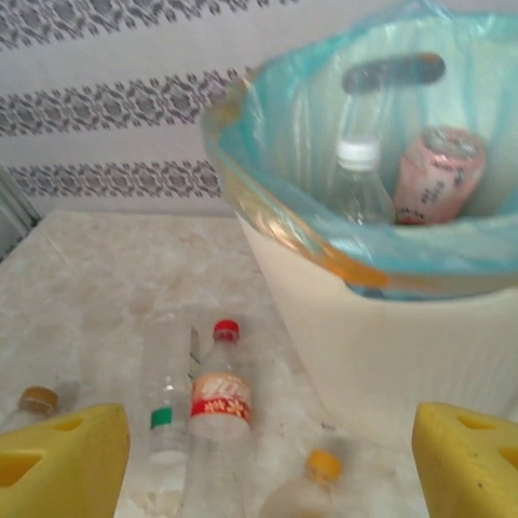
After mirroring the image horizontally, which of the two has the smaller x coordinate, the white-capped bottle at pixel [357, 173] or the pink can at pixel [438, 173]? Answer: the pink can
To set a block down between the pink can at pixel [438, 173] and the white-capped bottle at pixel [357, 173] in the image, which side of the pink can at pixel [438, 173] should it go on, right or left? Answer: left
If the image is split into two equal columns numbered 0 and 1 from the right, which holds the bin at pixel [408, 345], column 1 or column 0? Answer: column 0
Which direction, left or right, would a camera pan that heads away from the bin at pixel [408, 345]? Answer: left
